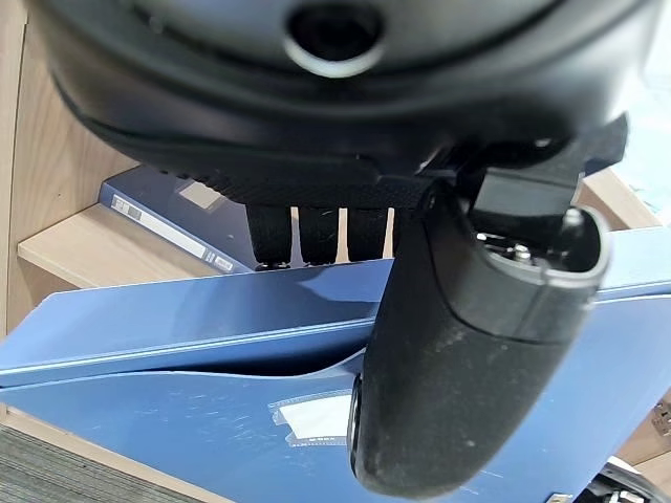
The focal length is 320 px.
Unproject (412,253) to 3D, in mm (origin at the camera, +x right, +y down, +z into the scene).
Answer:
(13, -2, 65)

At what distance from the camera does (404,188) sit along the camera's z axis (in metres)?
0.08

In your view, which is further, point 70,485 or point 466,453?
point 70,485

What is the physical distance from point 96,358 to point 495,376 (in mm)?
105

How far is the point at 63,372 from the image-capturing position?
92 mm

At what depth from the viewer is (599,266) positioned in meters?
0.05

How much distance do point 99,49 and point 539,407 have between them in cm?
16.5

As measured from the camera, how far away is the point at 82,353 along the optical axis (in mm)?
92

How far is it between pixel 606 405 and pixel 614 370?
0.085 feet

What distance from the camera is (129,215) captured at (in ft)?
1.47

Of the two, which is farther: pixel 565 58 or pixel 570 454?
pixel 570 454

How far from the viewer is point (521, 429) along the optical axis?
0.14 m

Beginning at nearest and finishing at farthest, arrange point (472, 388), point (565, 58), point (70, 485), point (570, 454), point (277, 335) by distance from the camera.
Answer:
point (565, 58) → point (472, 388) → point (277, 335) → point (570, 454) → point (70, 485)

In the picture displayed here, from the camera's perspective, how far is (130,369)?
0.307 feet

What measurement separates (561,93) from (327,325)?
72mm

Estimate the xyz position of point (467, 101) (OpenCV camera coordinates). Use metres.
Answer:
(0.017, -0.023, 0.046)

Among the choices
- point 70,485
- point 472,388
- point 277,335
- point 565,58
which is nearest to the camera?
point 565,58

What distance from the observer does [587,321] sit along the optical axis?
0.10m

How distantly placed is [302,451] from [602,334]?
117mm

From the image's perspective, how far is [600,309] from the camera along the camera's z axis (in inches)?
3.89

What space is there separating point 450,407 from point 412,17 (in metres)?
0.07

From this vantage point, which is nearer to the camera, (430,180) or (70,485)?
(430,180)

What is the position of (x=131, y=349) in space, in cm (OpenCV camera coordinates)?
(-6.3, 2.5, 9.2)
